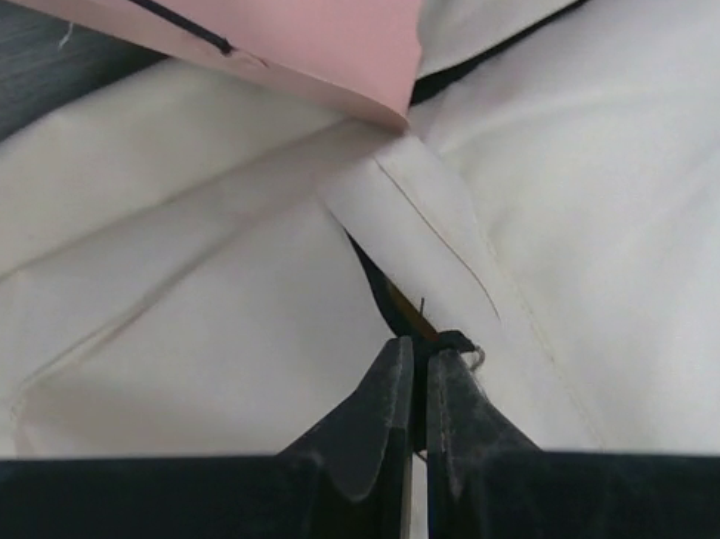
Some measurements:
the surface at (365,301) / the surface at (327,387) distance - 3.3 cm
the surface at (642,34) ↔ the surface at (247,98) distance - 14.2 cm
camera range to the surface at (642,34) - 21.3 cm
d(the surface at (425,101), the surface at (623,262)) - 9.3 cm
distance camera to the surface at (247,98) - 23.9 cm
